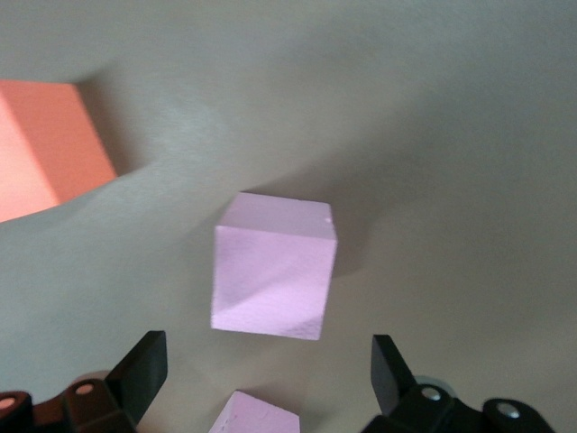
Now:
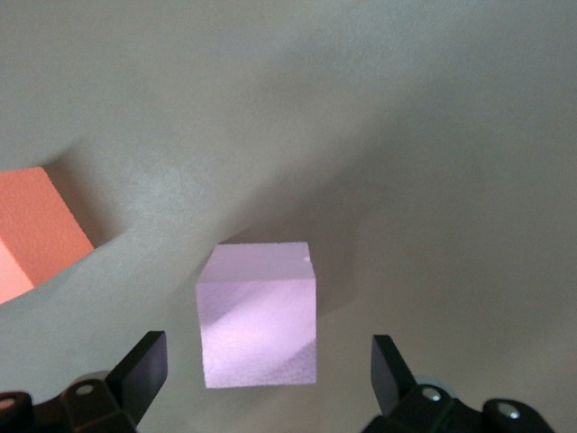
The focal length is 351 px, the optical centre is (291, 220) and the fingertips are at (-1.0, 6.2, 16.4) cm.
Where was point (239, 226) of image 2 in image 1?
[263, 177]
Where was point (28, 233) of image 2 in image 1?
[55, 149]
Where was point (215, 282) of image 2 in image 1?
[235, 228]
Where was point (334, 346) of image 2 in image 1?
[339, 310]
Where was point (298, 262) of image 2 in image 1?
[320, 221]
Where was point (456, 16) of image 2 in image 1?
out of view
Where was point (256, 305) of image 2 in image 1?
[273, 256]
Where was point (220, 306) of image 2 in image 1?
[238, 252]
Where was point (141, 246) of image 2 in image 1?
[162, 182]
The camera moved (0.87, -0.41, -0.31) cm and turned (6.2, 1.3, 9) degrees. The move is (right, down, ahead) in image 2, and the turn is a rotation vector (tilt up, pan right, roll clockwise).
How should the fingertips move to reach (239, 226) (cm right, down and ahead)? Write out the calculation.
Match in image 1: (263, 177)
Lens distortion: small
Corrected for the turn = (263, 177) rotated by (-6.2, -1.3, -9) degrees = (252, 220)
Parallax in x = 252 - 239 = 13 px
Pixels from centre = 252 - 291 = -39 px
Depth = (focal length * move right - pixels from centre * move ahead) / parallax = (351 * 0.87 - (-39) * (-0.31)) / 13 = (305.37 - 12.09) / 13 = 293.28 / 13 = 22.6 cm
Right of the camera = (x - centre x) * depth / focal length = (239 - 291) * 22.6 / 351 = -3.3 cm
Down from the camera = (y - centre y) * depth / focal length = (226 - 220) * 22.6 / 351 = 0.4 cm
Offset = (right, down, depth) - fingertips = (-3.3, 0.4, 22.6) - (-1.0, 6.2, 16.4) = (-2.3, -5.8, 6.2) cm
Between the fingers? no
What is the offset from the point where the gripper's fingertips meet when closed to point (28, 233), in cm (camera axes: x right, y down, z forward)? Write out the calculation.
Match in image 1: (55, 149)
Lens distortion: small
Corrected for the turn = (55, 149) rotated by (-6.2, -1.3, -9) degrees = (40, 225)
Parallax in x = 40 - 28 = 12 px
Pixels from centre = 40 - 291 = -251 px
Depth = (focal length * move right - pixels from centre * move ahead) / parallax = (351 * 0.87 - (-251) * (-0.31)) / 12 = (305.37 - 77.81) / 12 = 227.56 / 12 = 19.0 cm
Right of the camera ≈ -14.5 cm
Down from the camera ≈ 0.7 cm
Offset = (right, down, depth) - fingertips = (-14.5, 0.7, 19.0) - (-1.0, 6.2, 16.4) = (-13.5, -5.5, 2.6) cm
Between the fingers? no
